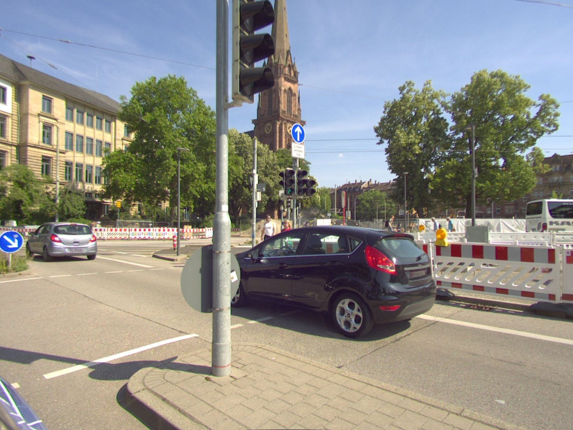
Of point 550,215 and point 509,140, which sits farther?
point 509,140

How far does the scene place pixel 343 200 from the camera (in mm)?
24295

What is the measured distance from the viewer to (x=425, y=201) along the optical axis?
49.8 meters

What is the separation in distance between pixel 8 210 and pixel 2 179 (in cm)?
361

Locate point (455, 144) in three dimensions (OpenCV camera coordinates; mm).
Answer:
(22931, -9344, 48251)

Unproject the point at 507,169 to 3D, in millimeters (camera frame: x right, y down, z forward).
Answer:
(27990, -5609, 45056)

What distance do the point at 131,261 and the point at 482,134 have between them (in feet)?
139

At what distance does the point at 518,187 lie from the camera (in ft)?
135

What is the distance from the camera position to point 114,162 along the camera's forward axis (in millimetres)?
43208

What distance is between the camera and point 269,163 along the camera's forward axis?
5819cm

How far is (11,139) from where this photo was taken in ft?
154

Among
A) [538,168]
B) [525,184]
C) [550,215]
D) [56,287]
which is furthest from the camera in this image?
[538,168]

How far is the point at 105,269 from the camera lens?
11742 millimetres

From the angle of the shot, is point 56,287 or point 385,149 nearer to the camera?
point 56,287

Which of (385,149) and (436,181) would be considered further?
(385,149)

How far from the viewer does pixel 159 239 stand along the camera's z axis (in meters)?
33.7

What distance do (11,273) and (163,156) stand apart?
117 ft

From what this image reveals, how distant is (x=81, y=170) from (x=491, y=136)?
5818cm

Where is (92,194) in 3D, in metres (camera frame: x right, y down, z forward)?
(-31.08, -3.29, 57.63)

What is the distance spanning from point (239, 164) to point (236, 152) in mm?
9060

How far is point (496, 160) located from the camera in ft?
133

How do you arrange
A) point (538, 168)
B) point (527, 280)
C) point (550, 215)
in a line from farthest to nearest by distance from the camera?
point (538, 168)
point (550, 215)
point (527, 280)

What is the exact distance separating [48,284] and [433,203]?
178 ft
